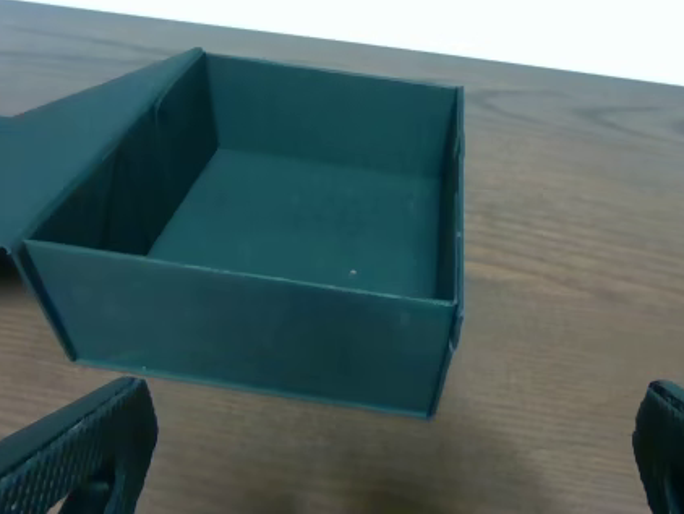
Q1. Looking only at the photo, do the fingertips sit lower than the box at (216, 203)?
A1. yes

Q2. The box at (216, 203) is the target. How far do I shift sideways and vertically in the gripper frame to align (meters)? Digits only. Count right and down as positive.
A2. [-0.118, 0.073]

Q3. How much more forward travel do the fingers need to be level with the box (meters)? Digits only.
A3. 0.254

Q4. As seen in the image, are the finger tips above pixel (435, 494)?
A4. yes

